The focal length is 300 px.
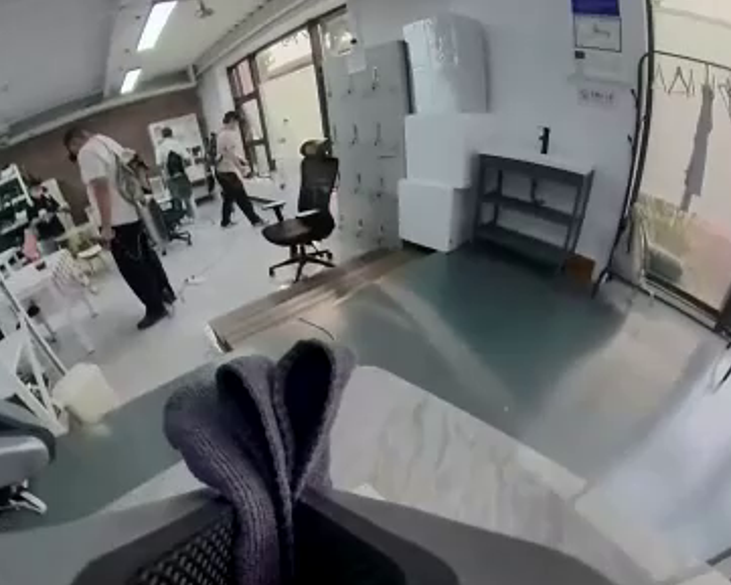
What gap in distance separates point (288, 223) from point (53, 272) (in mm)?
1948

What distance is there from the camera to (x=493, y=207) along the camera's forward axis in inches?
95.22

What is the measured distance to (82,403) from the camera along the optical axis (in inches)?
40.64

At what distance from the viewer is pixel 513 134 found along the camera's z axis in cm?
211.4

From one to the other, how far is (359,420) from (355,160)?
2.743 metres

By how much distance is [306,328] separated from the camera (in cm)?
164.3

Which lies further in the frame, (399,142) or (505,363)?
(399,142)

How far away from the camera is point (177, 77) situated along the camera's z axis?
4.424 meters

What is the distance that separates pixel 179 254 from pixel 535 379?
12.486 feet

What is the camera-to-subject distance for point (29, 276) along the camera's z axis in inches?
58.07

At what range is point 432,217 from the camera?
7.711 feet

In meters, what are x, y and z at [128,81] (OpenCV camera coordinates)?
(-3.097, -3.229, 3.195)

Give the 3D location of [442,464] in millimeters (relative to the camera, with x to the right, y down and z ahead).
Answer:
(85, 169, 287)

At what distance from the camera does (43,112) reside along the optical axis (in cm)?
315.4

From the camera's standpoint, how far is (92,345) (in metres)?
1.824

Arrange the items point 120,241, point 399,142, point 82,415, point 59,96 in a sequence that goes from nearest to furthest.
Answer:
point 82,415, point 120,241, point 399,142, point 59,96

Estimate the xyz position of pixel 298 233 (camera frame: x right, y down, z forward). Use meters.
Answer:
(-0.520, -0.481, 2.441)

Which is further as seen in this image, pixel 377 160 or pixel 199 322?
pixel 377 160

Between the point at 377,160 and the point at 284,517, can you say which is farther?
the point at 377,160

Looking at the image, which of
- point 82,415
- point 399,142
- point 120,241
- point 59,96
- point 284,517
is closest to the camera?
point 284,517

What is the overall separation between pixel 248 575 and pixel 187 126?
664.1 cm

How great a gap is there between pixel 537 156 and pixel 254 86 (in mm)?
4263

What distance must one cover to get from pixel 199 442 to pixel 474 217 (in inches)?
95.37
